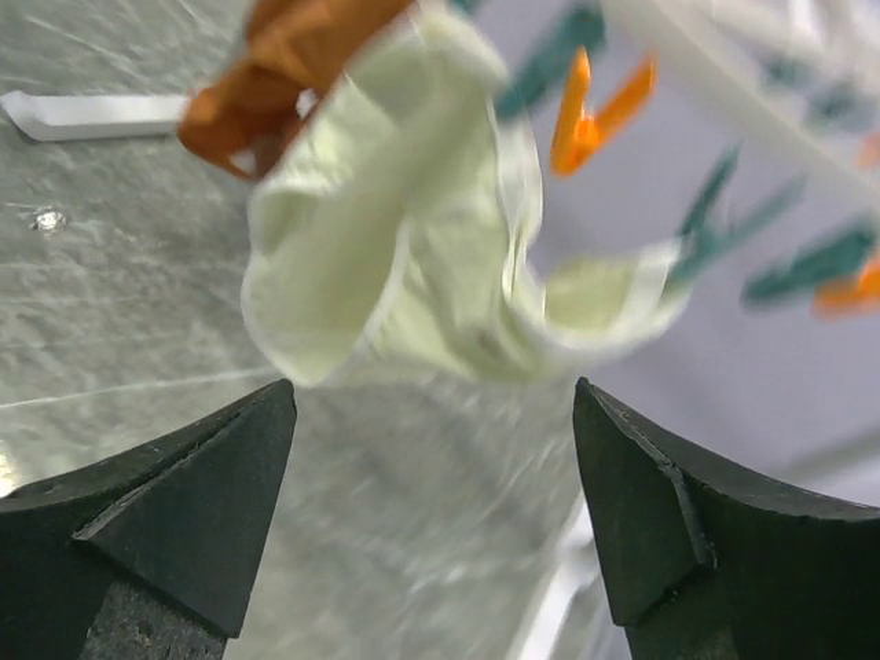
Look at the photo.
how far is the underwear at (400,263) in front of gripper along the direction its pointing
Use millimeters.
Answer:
132 mm more.
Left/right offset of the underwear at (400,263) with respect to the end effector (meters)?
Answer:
That's 0.023 m to the left.
